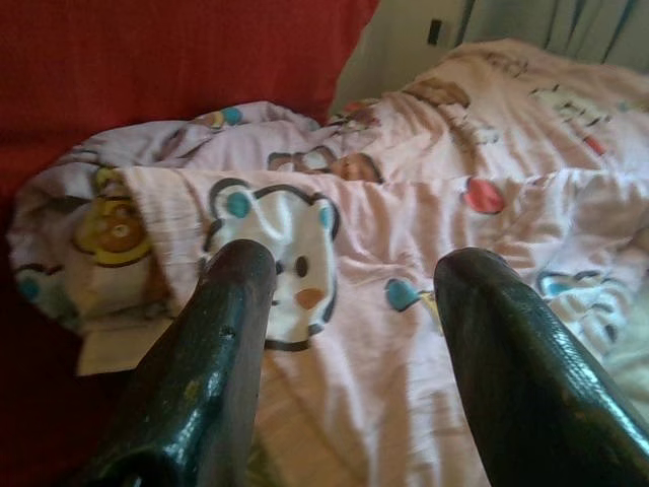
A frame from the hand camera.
Prompt: The spot at pixel (606, 18) vs the spot at pixel (583, 316), which is nearer the lens?
Response: spot at pixel (583, 316)

Prompt: Please estimate how far the spot at pixel (583, 316) lies from the blanket seen at (407, 253). Report lengths in cm. Number only.
Response: 21.4

Prompt: Camera distance of the blanket seen at (407, 253)? Report lengths in cm. Number only.
Response: 51.2

Prompt: Farther one, the spot at pixel (242, 189) or the spot at pixel (528, 375)?
Response: spot at pixel (242, 189)

Prompt: The spot at pixel (497, 83) is how far from the camera? Report lengths in cm. Number only.
Response: 102.6

Prompt: How distant is the spot at pixel (606, 18) from the spot at pixel (528, 375)? Report lengths in cm. Number only.
Response: 156.7

Prompt: Where along the depth axis is the spot at pixel (16, 66), counting from the camera? Report lengths in cm. Number only.
Response: 39.5

Prompt: What's the distance to the spot at pixel (379, 124) from the camera position? Report lengths in cm. Number only.
Response: 78.5

